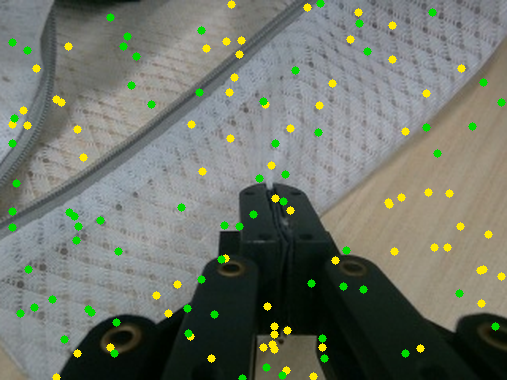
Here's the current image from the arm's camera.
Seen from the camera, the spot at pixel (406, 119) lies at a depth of 13.3 centimeters.
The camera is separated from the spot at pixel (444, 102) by 13.9 centimeters.
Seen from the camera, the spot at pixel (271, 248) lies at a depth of 7.4 centimeters.
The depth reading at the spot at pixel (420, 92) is 13.7 centimeters.
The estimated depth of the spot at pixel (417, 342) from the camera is 5.2 centimeters.
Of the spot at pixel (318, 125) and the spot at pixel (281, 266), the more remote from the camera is the spot at pixel (318, 125).
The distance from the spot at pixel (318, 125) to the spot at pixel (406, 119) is 3.7 centimeters.
